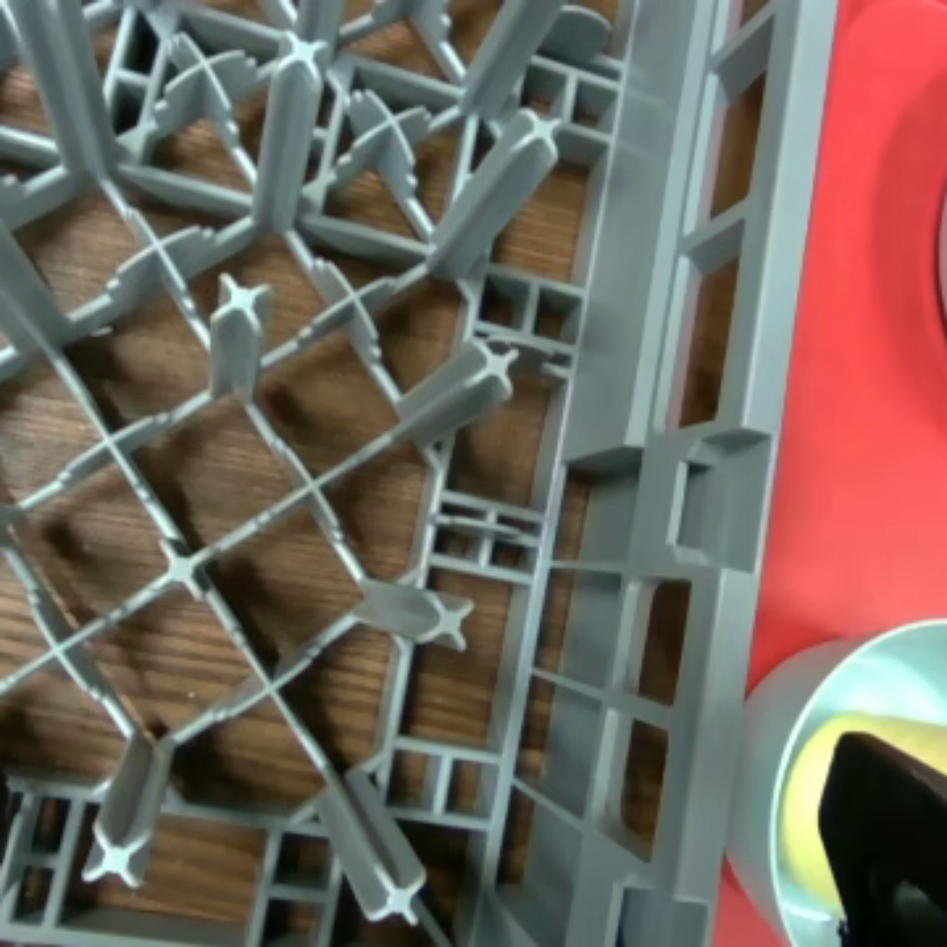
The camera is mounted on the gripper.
If we only count the gripper's forward direction, how far is the red tray seen at (x=872, y=553) from the fingertips (cm)? Round it. Tell me briefly.

18 cm or so.

am i left of the red tray seen at (x=872, y=553)

yes

